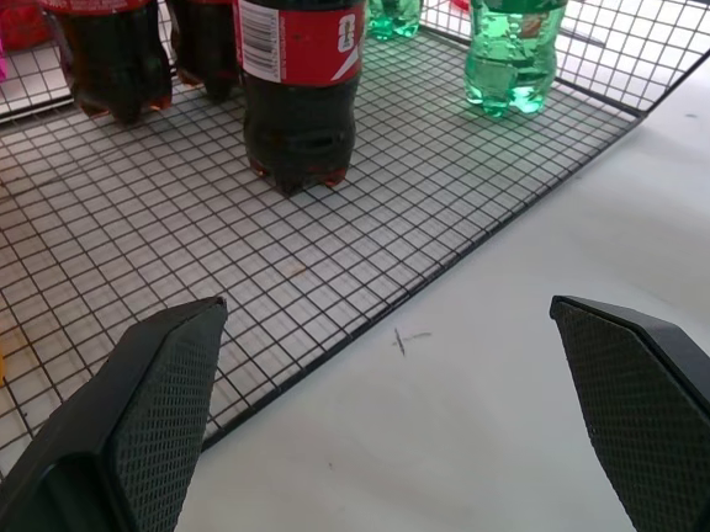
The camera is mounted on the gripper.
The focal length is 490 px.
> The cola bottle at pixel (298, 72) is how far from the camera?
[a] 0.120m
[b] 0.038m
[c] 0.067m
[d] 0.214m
[d]
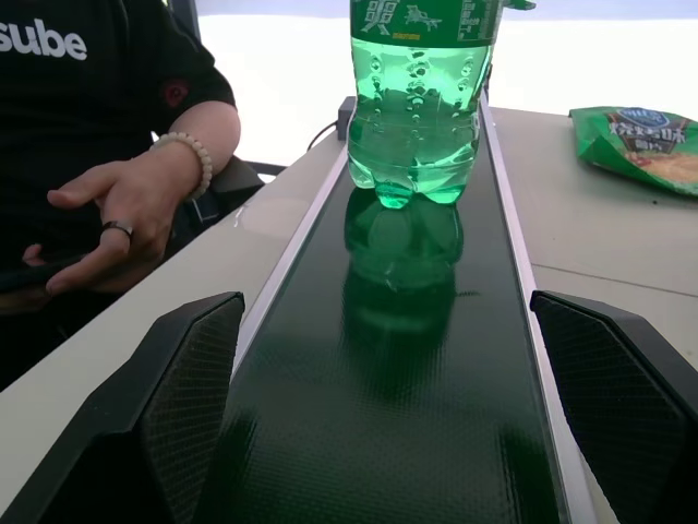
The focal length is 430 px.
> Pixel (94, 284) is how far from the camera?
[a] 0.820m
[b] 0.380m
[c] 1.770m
[b]
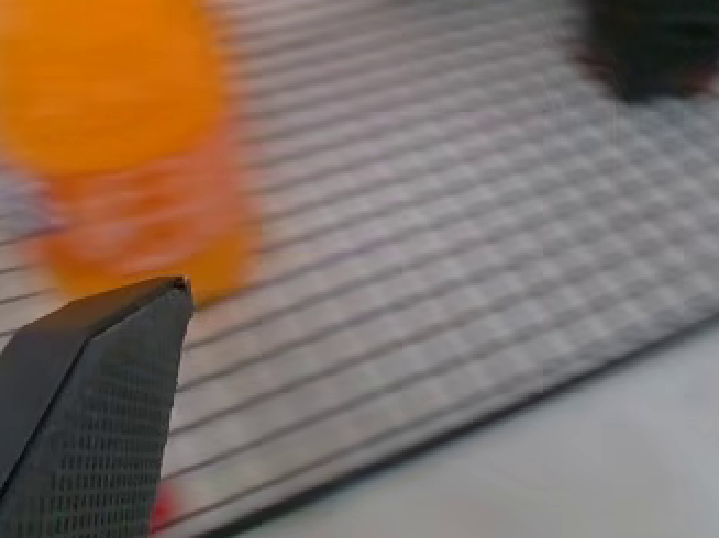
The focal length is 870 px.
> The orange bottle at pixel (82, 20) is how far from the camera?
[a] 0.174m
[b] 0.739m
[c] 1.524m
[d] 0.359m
[a]
